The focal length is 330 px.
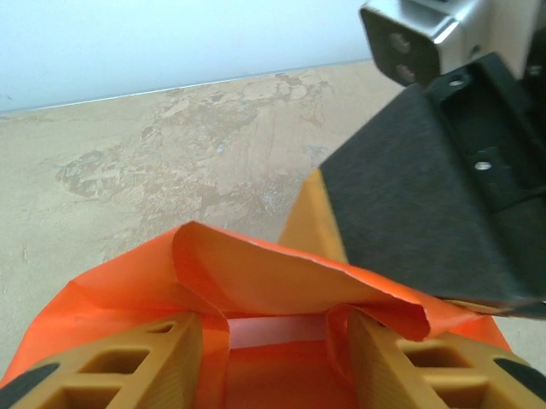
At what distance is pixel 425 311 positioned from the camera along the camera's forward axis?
2.48 inches

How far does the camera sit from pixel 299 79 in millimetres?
521

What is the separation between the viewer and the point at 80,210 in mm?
323

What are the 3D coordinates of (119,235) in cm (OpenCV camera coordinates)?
(-13.8, 3.1, 30.5)

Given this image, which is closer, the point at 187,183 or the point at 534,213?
the point at 534,213

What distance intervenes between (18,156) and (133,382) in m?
0.415

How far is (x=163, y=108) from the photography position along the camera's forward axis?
449 millimetres

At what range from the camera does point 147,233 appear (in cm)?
30.7

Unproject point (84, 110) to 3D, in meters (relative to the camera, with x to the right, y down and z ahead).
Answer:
(-0.246, -0.123, 0.439)

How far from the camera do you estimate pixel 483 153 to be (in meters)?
0.080

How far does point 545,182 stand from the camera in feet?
0.239

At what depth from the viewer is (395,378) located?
6.0cm

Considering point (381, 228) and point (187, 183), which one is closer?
point (381, 228)

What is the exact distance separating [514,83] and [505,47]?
43 mm

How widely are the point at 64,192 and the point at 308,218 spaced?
0.328 metres

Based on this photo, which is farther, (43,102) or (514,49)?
(43,102)

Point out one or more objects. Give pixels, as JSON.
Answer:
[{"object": "gift box", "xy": [278, 329]}]

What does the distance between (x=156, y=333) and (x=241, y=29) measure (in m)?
0.549
